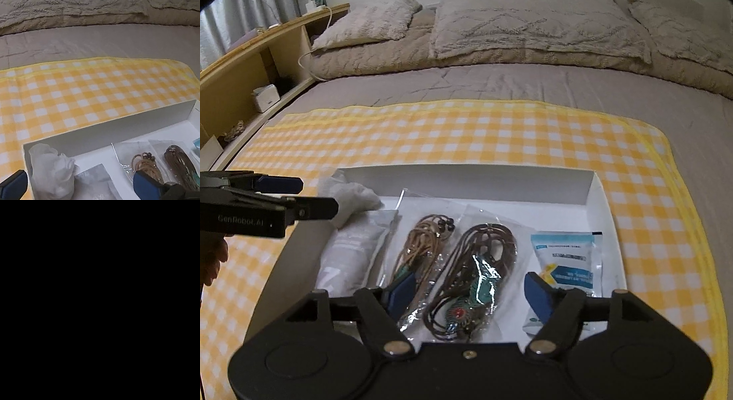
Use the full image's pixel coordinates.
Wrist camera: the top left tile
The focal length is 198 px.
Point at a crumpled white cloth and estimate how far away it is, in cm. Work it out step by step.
Pixel: (54, 170)
Opposite edges: (32, 174), (75, 174)
Size in pixels = 75 - 32 = 43 px
Physical size: about 4.4 cm
Depth = focal length * physical size / size in pixels = 198 * 4.4 / 43 = 20.3 cm
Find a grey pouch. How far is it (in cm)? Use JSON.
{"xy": [97, 196], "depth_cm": 21.4}
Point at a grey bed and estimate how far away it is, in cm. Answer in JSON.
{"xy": [81, 46], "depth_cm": 54.5}
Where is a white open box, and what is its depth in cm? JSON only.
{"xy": [107, 131], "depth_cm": 27.2}
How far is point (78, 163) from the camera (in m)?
0.265
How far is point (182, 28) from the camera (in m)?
0.866
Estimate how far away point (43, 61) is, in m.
0.467
